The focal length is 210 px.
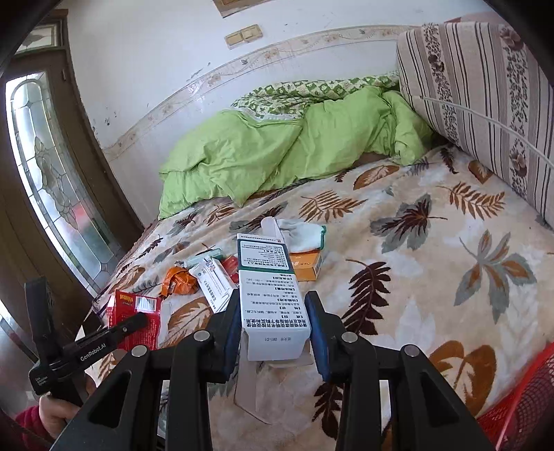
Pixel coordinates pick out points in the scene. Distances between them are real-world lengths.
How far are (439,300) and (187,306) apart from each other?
15.32 inches

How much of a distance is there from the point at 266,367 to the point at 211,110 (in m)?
1.063

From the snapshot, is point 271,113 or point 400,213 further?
point 271,113

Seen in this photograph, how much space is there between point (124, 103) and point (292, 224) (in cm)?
130.3

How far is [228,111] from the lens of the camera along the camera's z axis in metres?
0.721

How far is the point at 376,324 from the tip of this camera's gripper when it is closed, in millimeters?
145

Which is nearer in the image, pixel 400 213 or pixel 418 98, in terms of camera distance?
pixel 400 213

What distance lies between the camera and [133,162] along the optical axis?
1.048 m

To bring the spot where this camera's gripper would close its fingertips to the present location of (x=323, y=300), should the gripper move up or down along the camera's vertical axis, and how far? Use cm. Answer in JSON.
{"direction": "down", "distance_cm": 4.2}

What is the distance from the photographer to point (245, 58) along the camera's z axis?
0.718 meters

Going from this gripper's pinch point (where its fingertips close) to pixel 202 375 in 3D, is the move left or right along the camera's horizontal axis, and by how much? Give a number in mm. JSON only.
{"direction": "left", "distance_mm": 26}

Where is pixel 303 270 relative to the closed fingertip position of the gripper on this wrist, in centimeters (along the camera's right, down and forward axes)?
(4.2, 0.8, 16.8)

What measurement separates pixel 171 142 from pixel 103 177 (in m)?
0.484

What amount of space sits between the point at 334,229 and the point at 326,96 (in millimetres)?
613

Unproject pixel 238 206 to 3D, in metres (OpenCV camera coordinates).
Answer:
(-0.111, -0.106, 0.668)

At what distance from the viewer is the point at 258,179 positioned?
0.656m

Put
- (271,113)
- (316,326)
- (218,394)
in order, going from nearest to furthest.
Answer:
(316,326)
(218,394)
(271,113)

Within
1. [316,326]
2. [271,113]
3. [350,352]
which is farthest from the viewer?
[271,113]

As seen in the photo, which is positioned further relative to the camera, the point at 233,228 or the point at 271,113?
the point at 271,113

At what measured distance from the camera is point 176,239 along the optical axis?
2.134ft

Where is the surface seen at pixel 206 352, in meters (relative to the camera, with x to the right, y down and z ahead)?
(-0.026, 0.043, 0.070)

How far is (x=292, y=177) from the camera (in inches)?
26.39

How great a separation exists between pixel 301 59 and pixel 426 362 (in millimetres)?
1079

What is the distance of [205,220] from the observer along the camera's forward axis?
2.186 ft

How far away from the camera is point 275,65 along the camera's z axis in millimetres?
730

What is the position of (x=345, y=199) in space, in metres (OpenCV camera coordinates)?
(0.163, -0.090, 0.458)

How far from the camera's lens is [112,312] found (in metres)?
0.195
